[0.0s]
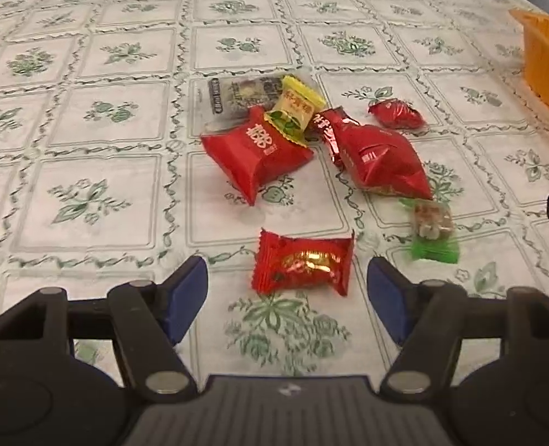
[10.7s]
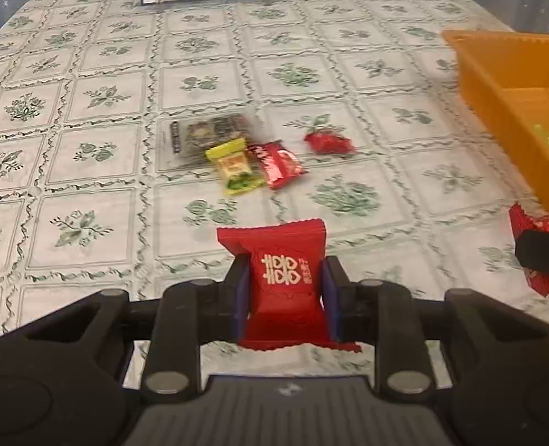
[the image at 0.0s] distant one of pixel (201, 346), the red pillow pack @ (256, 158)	red pillow pack @ (256, 158)
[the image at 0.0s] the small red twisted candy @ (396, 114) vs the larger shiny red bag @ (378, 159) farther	small red twisted candy
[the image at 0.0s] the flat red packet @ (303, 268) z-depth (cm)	18.6
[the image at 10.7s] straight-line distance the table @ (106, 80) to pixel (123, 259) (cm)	24.0
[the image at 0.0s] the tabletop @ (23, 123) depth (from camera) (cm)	26.1
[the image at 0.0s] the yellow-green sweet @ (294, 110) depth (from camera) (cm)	24.3
